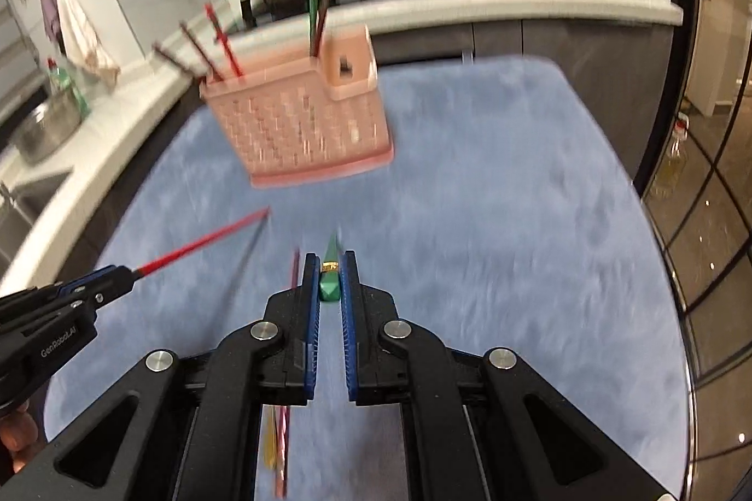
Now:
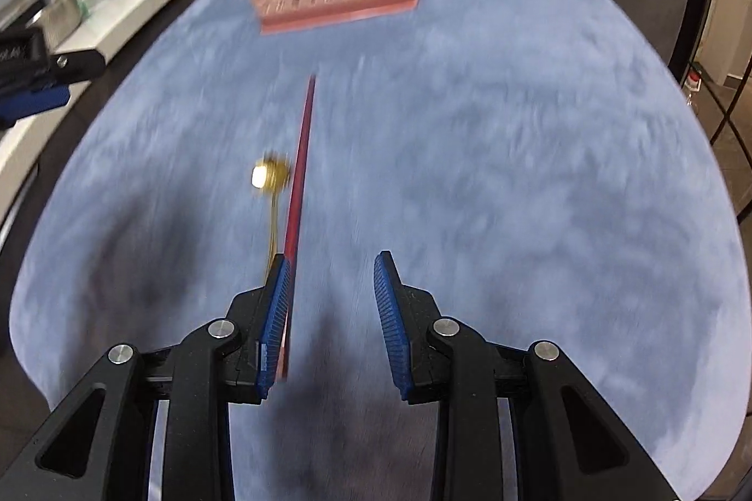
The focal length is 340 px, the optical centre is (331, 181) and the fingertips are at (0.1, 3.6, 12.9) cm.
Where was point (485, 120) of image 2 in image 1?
[442, 302]
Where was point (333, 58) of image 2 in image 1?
[315, 228]
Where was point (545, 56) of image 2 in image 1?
[510, 213]
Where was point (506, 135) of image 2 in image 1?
[459, 316]
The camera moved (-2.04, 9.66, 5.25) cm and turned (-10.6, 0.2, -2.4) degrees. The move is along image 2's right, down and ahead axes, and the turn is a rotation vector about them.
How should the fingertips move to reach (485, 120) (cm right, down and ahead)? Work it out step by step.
Match in image 1: (442, 302)
Lens distortion: too large to triangulate
Estimated depth ≈ 21.9 cm
Right of the camera ≈ 10.9 cm
Down from the camera ≈ -4.3 cm
Offset = (right, down, depth) − fingertips = (10.9, -4.3, 21.9) − (0.1, 3.6, 12.9) = (10.8, -7.9, 9.0) cm
Between the fingers? no
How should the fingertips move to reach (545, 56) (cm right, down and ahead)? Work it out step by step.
Match in image 1: (510, 213)
Lens distortion: too large to triangulate
Estimated depth ≈ 24.2 cm
Right of the camera ≈ 19.0 cm
Down from the camera ≈ -11.1 cm
Offset = (right, down, depth) − fingertips = (19.0, -11.1, 24.2) − (0.1, 3.6, 12.9) = (18.9, -14.7, 11.3) cm
Between the fingers? no
